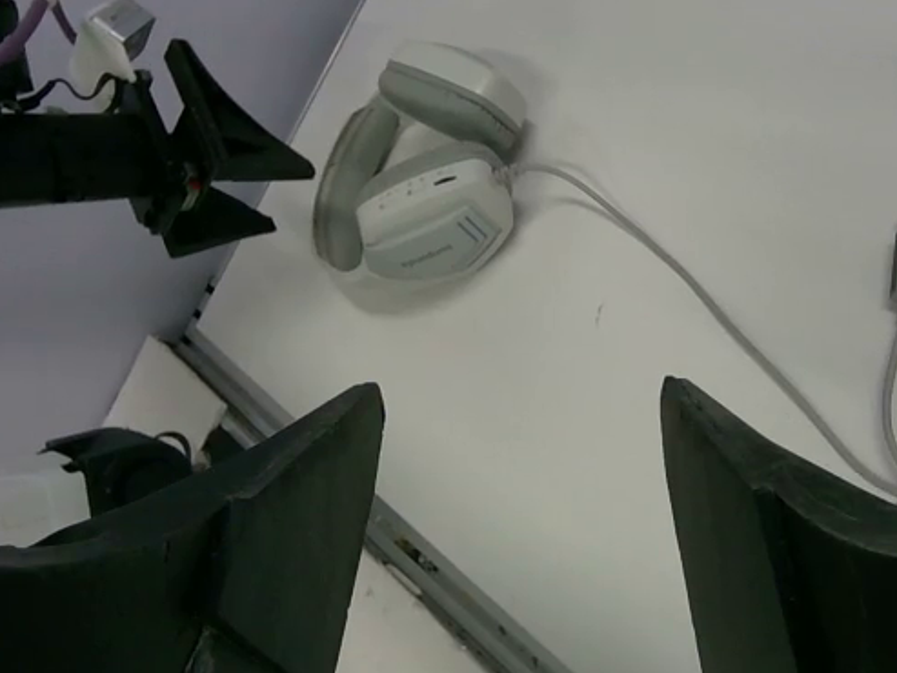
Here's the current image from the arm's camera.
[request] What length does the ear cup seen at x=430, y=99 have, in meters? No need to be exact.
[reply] Around 0.10 m long.
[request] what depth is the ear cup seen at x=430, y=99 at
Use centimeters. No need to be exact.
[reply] It's about 48 cm away.
